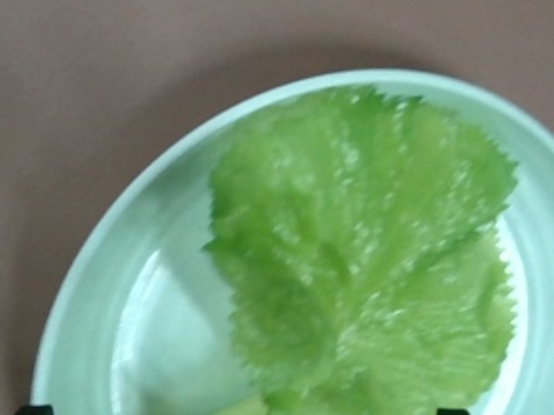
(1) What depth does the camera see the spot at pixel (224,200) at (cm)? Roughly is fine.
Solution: 19 centimeters
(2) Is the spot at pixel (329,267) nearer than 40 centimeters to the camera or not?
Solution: yes
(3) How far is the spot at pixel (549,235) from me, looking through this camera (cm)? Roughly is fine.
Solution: 22 centimeters
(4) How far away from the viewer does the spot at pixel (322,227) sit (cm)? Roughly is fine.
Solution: 20 centimeters
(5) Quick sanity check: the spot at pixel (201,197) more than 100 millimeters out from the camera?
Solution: yes
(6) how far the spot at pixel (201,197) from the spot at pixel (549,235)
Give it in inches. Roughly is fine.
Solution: 5 inches
